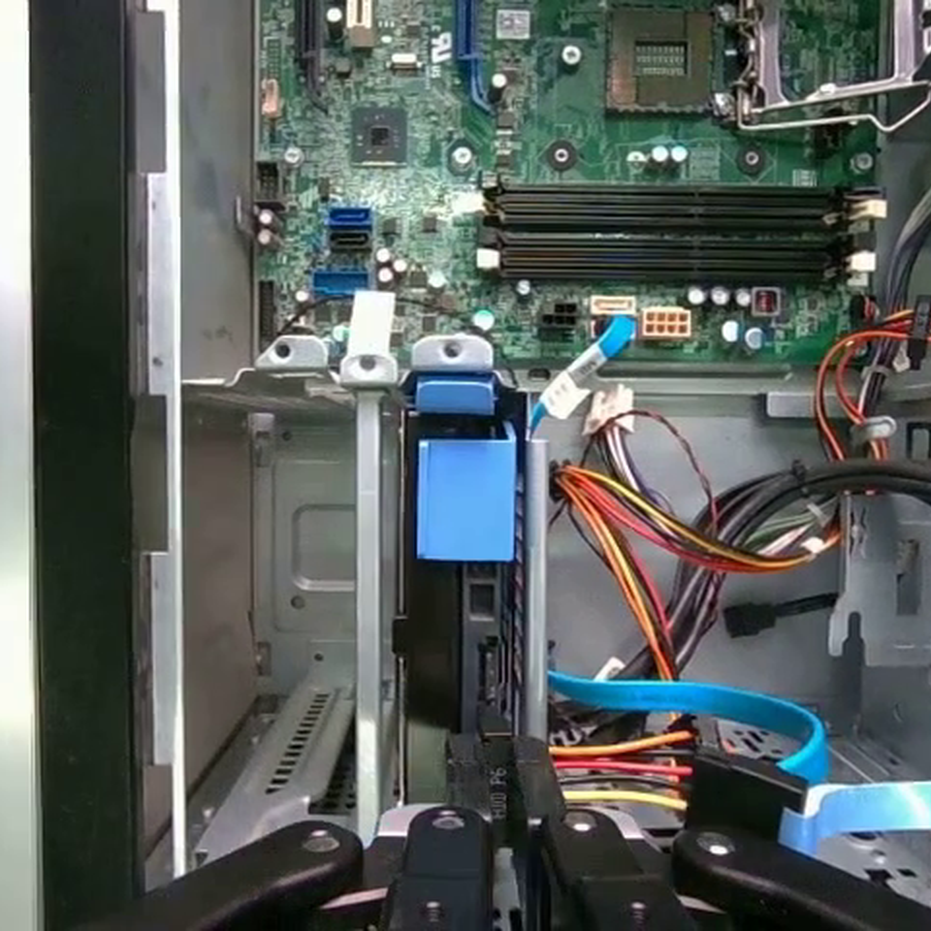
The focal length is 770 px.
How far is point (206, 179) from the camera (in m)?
0.250
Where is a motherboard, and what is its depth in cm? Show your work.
Position in the image: (536, 169)
Opposite edges: (256, 182), (871, 182)
Apparent size = 871 − 256 = 615 px
Physical size ≈ 24.5 cm
Distance from the camera = focal length × physical size / apparent size = 770 × 24.5 / 615 = 30.7 cm
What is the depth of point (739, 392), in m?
0.318
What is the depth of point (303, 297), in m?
0.302
